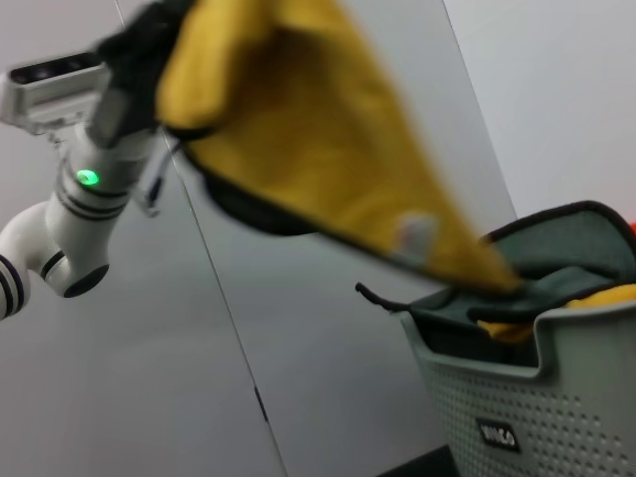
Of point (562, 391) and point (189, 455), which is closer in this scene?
point (562, 391)

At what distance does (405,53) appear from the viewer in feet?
2.906

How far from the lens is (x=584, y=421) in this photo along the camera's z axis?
375mm

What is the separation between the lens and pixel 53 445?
702 mm

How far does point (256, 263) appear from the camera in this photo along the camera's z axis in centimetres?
78.8

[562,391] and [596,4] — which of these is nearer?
[562,391]

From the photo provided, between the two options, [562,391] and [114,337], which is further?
[114,337]

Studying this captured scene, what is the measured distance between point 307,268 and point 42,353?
0.998ft

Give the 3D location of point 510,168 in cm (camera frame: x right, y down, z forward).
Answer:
(25.9, -9.4, 89.9)

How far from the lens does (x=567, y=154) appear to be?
798mm

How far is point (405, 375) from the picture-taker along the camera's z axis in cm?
82.5

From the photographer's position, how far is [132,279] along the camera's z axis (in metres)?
0.743

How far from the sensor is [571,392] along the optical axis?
0.375 metres

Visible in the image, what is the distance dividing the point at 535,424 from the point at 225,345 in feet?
1.382

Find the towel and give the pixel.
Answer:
[319,147]

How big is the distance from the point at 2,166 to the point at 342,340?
424mm

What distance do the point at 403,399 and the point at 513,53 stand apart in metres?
0.451

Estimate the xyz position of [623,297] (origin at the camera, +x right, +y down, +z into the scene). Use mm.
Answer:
(211, 41, 461)
